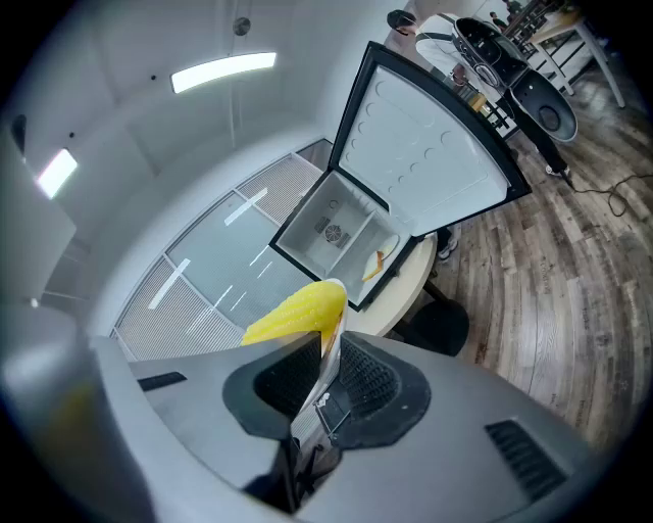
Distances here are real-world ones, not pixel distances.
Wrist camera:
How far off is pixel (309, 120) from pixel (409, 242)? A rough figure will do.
10 feet

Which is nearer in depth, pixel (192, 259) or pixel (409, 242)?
pixel (409, 242)

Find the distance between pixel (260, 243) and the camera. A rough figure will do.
5 feet

